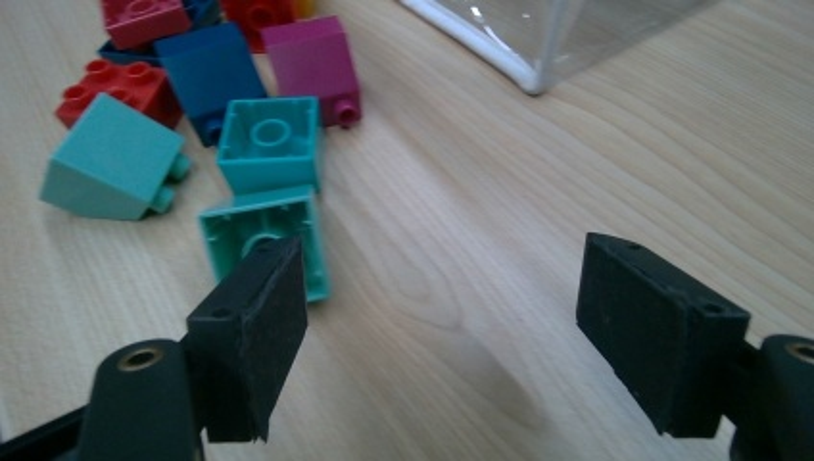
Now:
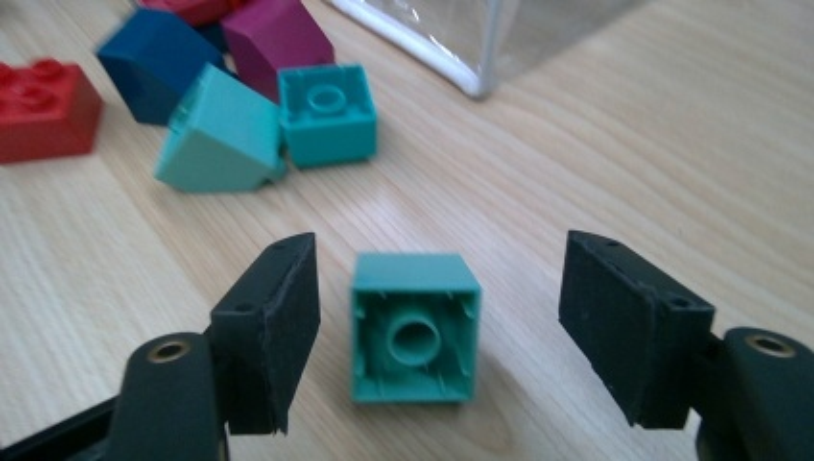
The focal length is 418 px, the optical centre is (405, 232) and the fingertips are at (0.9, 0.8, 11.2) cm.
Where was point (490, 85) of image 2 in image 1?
[547, 83]
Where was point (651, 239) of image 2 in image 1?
[703, 242]
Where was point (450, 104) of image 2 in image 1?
[506, 98]
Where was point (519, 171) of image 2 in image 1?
[571, 168]
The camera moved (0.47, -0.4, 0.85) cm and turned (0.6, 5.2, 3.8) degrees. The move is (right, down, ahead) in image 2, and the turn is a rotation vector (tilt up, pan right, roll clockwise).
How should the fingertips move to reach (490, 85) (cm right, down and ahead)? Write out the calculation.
Same point in image 1: (547, 83)
Lens distortion: small
With the camera's turn undone = (547, 83) rotated by (-0.6, -5.2, -3.8) degrees = (496, 84)
Disparity in x = 496 − 490 = 6 px, too small to triangulate
Depth by eye ≈ 18.4 cm
Right of the camera = (x − centre x) × depth / focal length = (490 − 405) × 18.4 / 418 = 3.7 cm
Down from the camera = (y − centre y) × depth / focal length = (85 − 232) × 18.4 / 418 = -6.5 cm
From the fingertips = (right, down, depth) − fingertips = (3.7, -6.5, 18.4) − (0.9, 0.8, 11.2) = (2.8, -7.3, 7.2) cm
If I closed now, would that point be between the fingertips? no
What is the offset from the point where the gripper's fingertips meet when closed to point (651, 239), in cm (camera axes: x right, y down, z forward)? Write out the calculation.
Same point in image 1: (703, 242)
Lens distortion: small
With the camera's turn undone = (703, 242) rotated by (-0.6, -5.2, -3.8) degrees = (649, 228)
Disparity in y = 228 − 239 = -11 px
Pixels from centre = 228 − 232 = -4 px
Depth = (focal length × move down − pixels from centre × move ahead) / disparity = (418 × (-0.4) − (-4) × 0.85) / (-11) = (-167.2 − (-3.4)) / (-11) = -163.8 / (-11) = 14.9 cm
Right of the camera = (x − centre x) × depth / focal length = (651 − 405) × 14.9 / 418 = 8.8 cm
Down from the camera = (y − centre y) × depth / focal length = (239 − 232) × 14.9 / 418 = 0.2 cm
From the fingertips = (right, down, depth) − fingertips = (8.8, 0.2, 14.9) − (0.9, 0.8, 11.2) = (7.9, -0.6, 3.7) cm
If I closed now, would that point be between the fingertips? no
